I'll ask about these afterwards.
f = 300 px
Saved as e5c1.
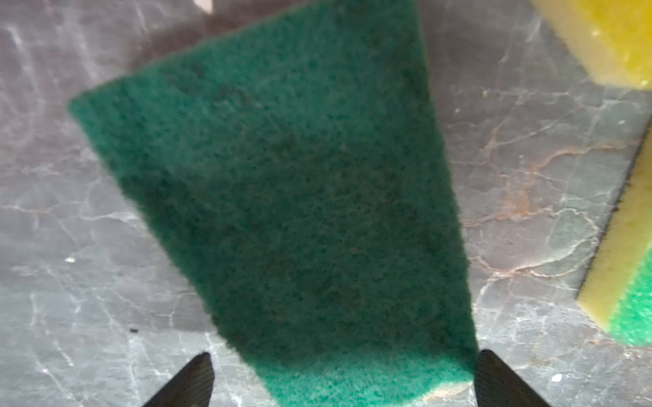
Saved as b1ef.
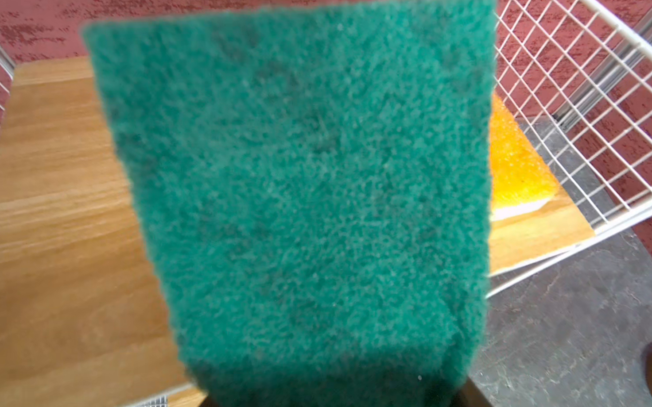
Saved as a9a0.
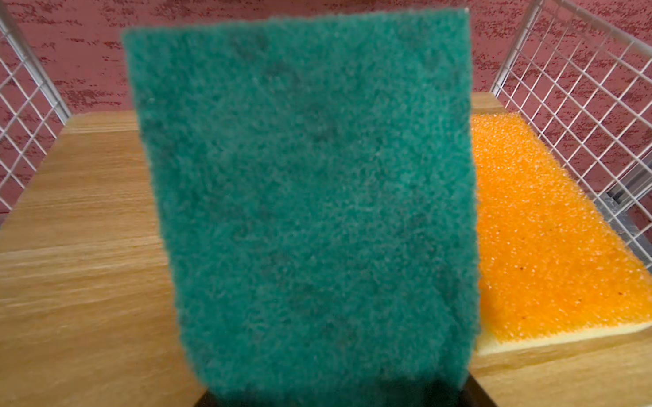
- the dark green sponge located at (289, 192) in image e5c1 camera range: 7.1 centimetres.
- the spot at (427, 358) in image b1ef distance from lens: 6.4 centimetres.
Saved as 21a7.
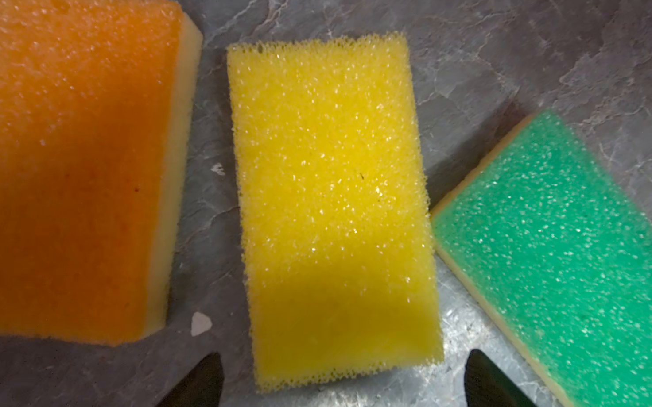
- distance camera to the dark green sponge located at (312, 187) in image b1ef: 5.4 centimetres.
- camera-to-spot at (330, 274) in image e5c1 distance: 7.9 centimetres.
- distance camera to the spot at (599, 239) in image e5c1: 10.3 centimetres.
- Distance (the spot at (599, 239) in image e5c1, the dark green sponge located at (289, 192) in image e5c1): 11.3 centimetres.
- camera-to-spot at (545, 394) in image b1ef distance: 34.6 centimetres.
